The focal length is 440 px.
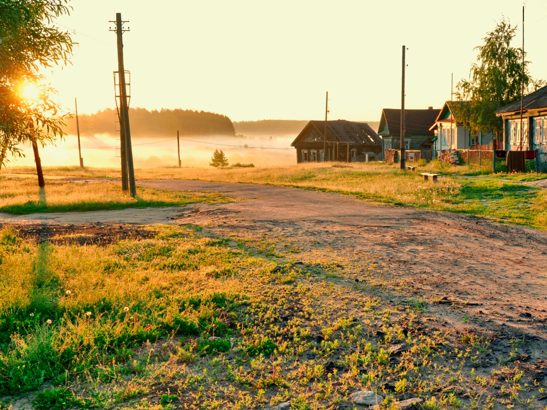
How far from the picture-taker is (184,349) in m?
4.91

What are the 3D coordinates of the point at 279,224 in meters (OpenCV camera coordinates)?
(0.18, 0.56, 12.48)

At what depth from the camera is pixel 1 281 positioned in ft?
24.2

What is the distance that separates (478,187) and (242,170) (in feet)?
106

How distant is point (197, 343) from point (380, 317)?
2.29 meters

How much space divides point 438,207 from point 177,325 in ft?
40.8

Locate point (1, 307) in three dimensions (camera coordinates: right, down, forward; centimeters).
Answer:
(-367, 138, 602)

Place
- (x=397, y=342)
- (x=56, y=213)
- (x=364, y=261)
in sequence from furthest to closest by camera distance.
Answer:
1. (x=56, y=213)
2. (x=364, y=261)
3. (x=397, y=342)

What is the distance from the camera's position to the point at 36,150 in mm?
29129

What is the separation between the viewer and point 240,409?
3.74 meters

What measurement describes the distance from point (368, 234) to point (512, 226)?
4312 millimetres

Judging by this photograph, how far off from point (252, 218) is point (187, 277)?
20.9ft

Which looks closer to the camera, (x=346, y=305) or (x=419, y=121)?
(x=346, y=305)

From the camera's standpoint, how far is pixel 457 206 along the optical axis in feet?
51.4

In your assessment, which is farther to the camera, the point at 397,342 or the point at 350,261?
the point at 350,261

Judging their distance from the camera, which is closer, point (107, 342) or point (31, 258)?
point (107, 342)

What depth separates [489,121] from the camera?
3515 cm

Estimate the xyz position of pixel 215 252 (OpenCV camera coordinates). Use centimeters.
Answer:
(-122, 101, 926)

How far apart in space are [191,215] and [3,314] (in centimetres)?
975

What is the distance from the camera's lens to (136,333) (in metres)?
5.23

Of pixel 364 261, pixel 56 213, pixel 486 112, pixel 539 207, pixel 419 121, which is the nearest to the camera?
pixel 364 261

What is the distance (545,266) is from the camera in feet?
25.3

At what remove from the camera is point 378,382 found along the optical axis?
408cm
